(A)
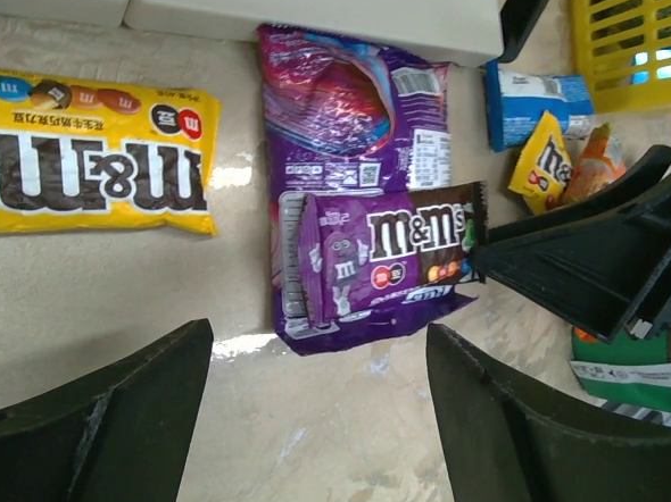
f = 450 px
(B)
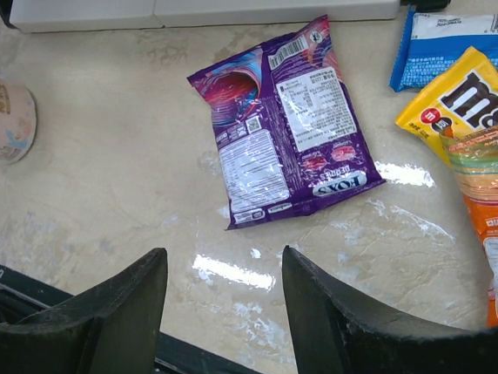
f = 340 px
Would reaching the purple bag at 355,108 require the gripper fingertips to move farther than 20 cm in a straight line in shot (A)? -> No.
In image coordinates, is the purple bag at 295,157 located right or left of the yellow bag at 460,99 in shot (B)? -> Left.
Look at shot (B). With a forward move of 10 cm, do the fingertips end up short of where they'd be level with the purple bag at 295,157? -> Yes.
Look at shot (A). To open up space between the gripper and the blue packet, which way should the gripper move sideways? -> Left.
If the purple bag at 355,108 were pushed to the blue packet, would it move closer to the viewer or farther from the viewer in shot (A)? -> Farther.
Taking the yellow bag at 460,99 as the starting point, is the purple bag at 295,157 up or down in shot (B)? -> Down.
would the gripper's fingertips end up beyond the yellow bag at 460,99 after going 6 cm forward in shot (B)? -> No.
